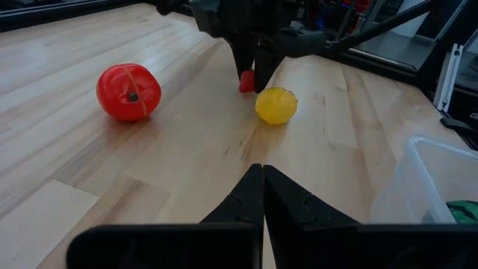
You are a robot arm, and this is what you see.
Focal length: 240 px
If the yellow fruit located at x=276, y=101 is towed to the left on screen, is it being pulled toward the red tomato located at x=128, y=89?
1) yes 2) no
Answer:
1
Would the red tomato located at x=128, y=89 have to shift left in the image to move horizontally toward the yellow fruit located at x=276, y=101?
1) yes 2) no
Answer:
2
